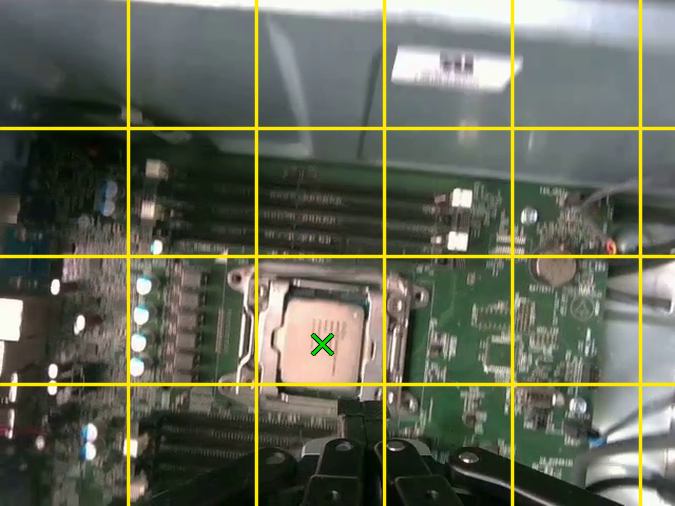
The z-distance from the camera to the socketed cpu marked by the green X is 21 centimeters.
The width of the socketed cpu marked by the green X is 5 centimeters.
